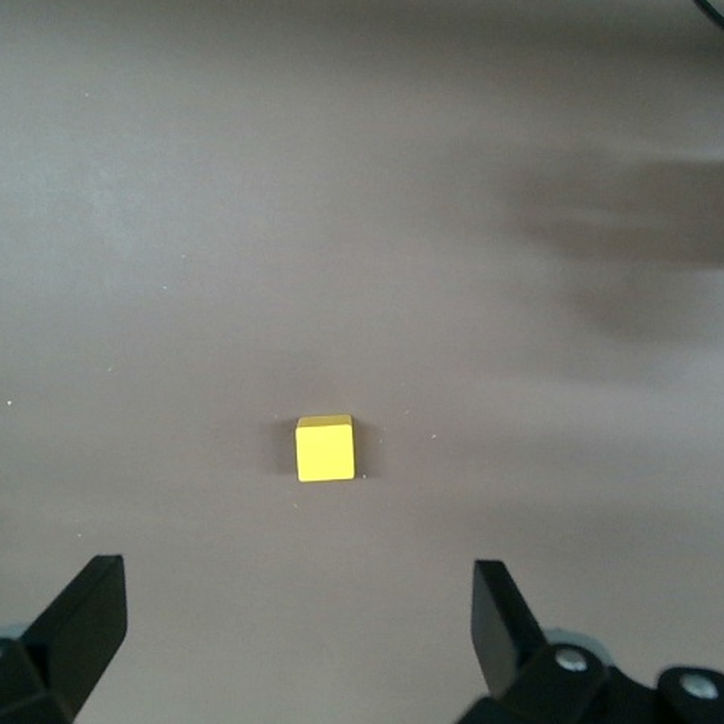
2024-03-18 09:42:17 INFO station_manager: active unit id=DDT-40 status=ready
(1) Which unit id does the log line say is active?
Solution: DDT-40
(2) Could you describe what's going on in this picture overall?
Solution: A small yellow block sits by itself on a plain grey surface dotted with a few pale specks. Two black gripper fingers reach in from the bottom corners, and soft shadows fall across the surface.
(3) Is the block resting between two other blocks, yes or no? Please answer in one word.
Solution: No
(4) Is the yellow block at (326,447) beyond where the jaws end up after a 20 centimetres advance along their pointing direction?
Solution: Yes.
